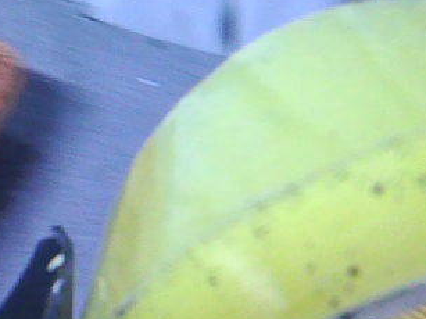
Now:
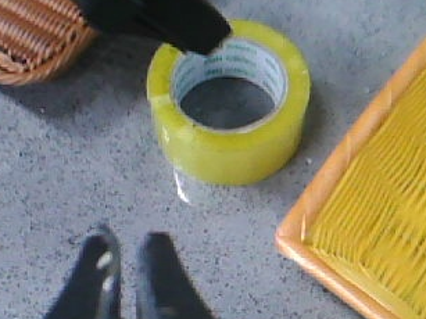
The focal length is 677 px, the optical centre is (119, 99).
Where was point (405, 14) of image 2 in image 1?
hidden
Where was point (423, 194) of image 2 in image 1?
out of view
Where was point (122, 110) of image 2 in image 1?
out of view
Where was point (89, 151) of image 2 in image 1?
out of view
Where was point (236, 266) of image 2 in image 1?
out of view
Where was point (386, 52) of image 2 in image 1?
out of view
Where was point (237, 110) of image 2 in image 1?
out of view
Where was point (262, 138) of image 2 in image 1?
out of view
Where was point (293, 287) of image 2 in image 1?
out of view
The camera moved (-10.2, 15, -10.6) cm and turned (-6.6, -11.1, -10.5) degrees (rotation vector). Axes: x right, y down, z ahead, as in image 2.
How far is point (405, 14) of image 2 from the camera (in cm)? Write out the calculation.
Same point in image 1: hidden, so can't triangulate
Depth by eye ≈ 53.3 cm
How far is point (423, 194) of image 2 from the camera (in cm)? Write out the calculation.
Same point in image 1: out of view, so can't triangulate
Depth by eye ≈ 44.0 cm
